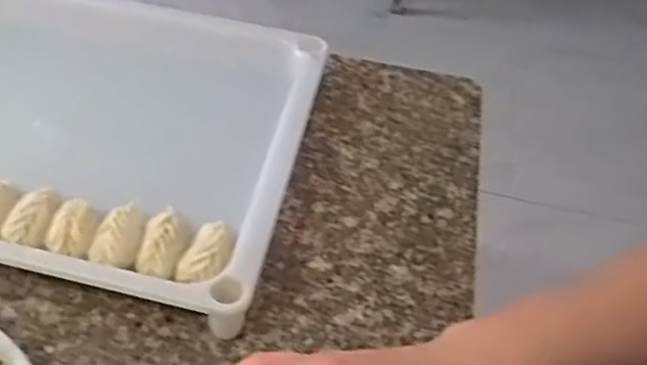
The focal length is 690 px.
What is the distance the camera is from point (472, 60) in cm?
198.1

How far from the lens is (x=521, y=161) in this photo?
1.65 meters

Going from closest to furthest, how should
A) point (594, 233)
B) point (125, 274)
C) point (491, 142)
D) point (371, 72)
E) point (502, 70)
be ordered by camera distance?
point (125, 274) → point (371, 72) → point (594, 233) → point (491, 142) → point (502, 70)

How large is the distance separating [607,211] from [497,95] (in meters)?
0.40

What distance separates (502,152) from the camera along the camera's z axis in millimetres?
1643

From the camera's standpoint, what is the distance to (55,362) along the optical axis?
402 millimetres

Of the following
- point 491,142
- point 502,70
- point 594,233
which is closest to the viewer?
point 594,233

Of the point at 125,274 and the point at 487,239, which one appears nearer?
the point at 125,274

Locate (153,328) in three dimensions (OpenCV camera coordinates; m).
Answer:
(-0.104, 0.090, 0.422)

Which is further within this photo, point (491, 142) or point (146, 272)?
point (491, 142)

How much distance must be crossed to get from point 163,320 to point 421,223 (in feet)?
0.63

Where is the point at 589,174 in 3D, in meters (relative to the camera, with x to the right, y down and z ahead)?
(0.631, -0.019, 1.678)

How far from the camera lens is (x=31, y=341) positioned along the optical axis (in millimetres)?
409

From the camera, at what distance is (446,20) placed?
193.8cm

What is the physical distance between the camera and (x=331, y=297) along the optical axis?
0.45 m

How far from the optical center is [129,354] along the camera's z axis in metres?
0.41

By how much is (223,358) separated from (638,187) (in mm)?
1528

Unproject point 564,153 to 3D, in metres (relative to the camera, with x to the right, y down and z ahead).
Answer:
(0.575, -0.068, 1.681)

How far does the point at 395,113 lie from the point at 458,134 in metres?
0.05

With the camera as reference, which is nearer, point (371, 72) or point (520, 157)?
point (371, 72)

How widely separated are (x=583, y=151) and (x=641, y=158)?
158 millimetres

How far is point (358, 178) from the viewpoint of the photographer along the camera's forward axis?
52.2 centimetres

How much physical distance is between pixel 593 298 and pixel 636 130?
4.932ft
